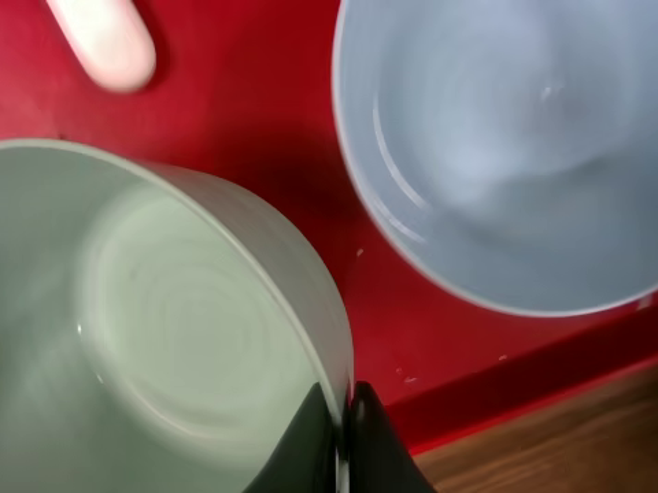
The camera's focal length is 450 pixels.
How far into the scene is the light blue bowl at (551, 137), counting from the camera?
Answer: 13.8cm.
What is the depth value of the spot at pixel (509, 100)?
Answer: 13.6cm.
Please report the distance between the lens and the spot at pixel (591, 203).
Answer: 13.2cm.
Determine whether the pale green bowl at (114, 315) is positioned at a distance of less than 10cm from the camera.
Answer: Nope.
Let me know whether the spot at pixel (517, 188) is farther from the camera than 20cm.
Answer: Nope.
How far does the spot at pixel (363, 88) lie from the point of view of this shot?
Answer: 13.1cm.
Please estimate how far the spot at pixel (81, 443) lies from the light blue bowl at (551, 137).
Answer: 17.2cm.
